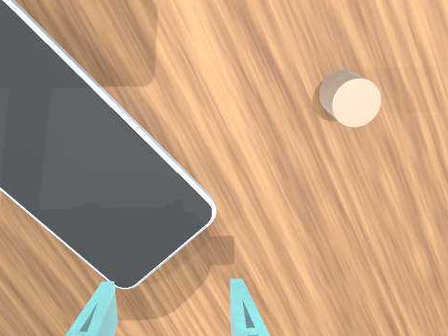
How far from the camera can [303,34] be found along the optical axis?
0.235 m

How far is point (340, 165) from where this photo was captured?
0.259 m

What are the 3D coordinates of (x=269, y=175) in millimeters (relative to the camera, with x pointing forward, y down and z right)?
(258, 4, 23)

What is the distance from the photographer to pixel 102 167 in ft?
0.793

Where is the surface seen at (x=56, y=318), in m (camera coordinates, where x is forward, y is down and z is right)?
(0.278, 0.085, -0.095)

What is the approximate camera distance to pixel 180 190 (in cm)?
24.9

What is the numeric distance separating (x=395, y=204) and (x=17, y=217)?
0.652ft

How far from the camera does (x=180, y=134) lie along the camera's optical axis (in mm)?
247

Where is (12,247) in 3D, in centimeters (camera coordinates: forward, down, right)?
(26.2, 4.2, -11.2)

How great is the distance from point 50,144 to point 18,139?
1.5cm

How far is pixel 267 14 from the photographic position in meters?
0.231

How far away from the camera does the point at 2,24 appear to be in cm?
21.7

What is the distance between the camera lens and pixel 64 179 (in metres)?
0.242

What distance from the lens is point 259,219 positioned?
266mm
